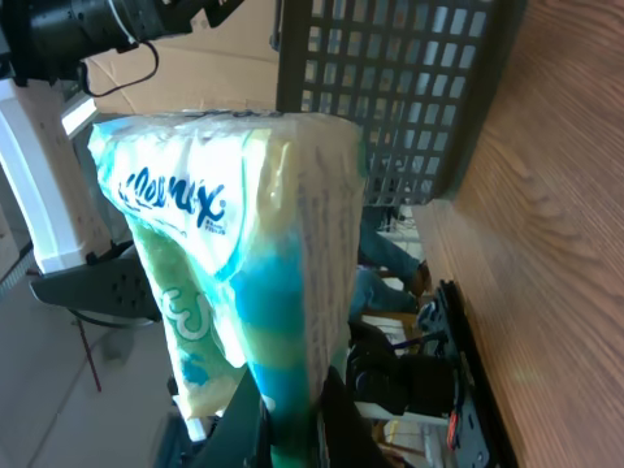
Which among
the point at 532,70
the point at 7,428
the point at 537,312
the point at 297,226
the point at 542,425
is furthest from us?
the point at 7,428

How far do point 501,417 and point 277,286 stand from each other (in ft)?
1.446

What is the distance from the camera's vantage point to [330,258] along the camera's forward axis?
0.234 feet

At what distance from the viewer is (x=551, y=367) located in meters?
0.356

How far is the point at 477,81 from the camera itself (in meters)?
0.523

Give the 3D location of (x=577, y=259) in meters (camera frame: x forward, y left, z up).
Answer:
(0.343, -0.215, -0.021)

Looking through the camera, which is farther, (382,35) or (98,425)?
(98,425)

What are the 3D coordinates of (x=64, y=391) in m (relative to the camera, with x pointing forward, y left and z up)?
(3.483, 2.077, -1.324)

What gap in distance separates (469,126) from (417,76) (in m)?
0.108

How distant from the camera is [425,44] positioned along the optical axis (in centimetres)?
48.8

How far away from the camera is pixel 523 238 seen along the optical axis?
1.393 ft

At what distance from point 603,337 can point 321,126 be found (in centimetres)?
32.9

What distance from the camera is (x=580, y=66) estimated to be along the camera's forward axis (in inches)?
14.60

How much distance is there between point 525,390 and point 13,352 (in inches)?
142.41

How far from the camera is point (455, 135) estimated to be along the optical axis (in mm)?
566

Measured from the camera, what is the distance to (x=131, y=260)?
1.317 feet

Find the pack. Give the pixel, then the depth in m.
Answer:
[245,247], 0.061 m

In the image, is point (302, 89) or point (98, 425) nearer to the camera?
point (302, 89)
